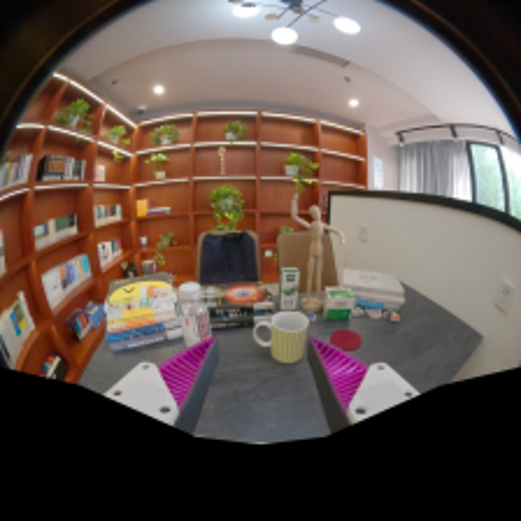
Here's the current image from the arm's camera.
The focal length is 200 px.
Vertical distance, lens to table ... 33.9 cm
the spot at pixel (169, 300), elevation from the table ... 7.4 cm
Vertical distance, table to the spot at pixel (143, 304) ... 7.9 cm
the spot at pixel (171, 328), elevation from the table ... 2.0 cm
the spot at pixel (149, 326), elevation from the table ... 3.6 cm
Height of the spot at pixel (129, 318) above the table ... 5.8 cm
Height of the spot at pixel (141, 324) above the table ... 4.3 cm
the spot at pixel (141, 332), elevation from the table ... 2.8 cm
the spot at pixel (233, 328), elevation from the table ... 0.0 cm
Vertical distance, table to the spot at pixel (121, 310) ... 7.6 cm
